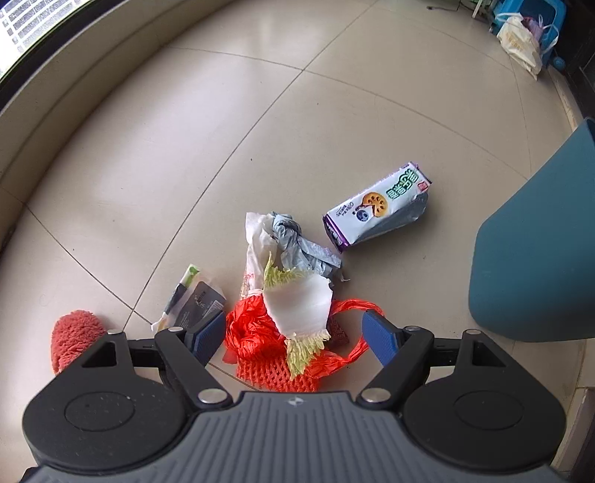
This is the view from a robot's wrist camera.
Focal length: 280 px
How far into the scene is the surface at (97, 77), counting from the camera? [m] It's 0.458 m away.
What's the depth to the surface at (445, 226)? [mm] It's roughly 404 mm from the lens.
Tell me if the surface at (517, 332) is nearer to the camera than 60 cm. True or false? True
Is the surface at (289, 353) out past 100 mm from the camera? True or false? True
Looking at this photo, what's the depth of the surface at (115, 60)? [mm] The depth is 475 mm.
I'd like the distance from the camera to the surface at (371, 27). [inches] Roughly 23.9 in.
